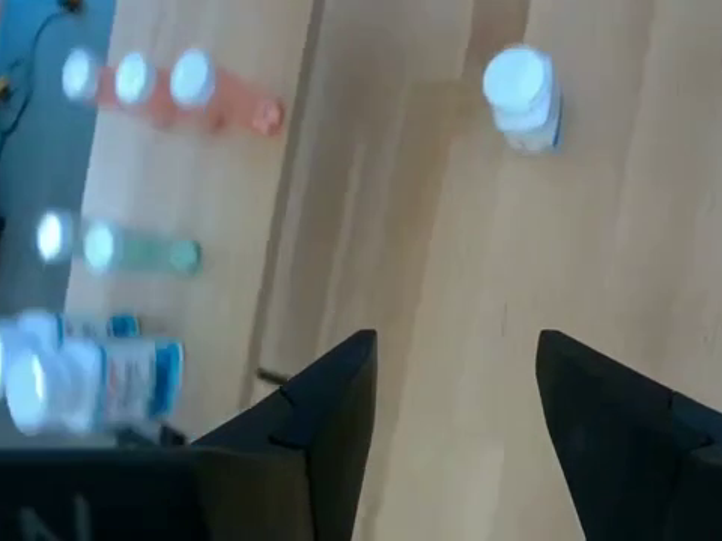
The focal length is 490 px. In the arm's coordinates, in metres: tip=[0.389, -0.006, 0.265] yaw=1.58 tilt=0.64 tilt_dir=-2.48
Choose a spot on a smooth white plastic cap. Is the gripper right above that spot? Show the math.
Smooth white plastic cap: at (81, 66)
Where the gripper would land: (581, 349)
Error right in the image ≈ -0.256 m
Error up in the image ≈ 0.170 m
Image right, in the arm's axes = (cos(yaw), sin(yaw)) = (cos(1.58), sin(1.58)) = (-0.009, 1.000)
Image up, in the arm's axes = (-sin(yaw), cos(yaw)) = (-1.000, -0.009)
Move = error right × image right + error up × image up = -0.256 × (-0.009, 1.000) + 0.170 × (-1.000, -0.009) = (-0.168, -0.258) m
New position = tip + move = (0.389, -0.006) + (-0.168, -0.258) = (0.221, -0.264) m
Distance to move = √((-0.168)² + (-0.258)²) = 0.308 m
Lined up (within 0.02 m)? 0.308 ≥ 0.02, so no
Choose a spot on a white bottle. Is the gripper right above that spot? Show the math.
White bottle: at (519, 84)
Where the gripper would land: (581, 349)
Error right in the image ≈ -0.018 m
Error up in the image ≈ 0.162 m
Image right, in the arm's axes = (cos(yaw), sin(yaw)) = (cos(1.58), sin(1.58)) = (-0.009, 1.000)
Image up, in the arm's axes = (-sin(yaw), cos(yaw)) = (-1.000, -0.009)
Move = error right × image right + error up × image up = -0.018 × (-0.009, 1.000) + 0.162 × (-1.000, -0.009) = (-0.162, -0.019) m
New position = tip + move = (0.389, -0.006) + (-0.162, -0.019) = (0.227, -0.025) m
Distance to move = √((-0.162)² + (-0.019)²) = 0.163 m
Lined up (within 0.02 m)? 0.163 ≥ 0.02, so no
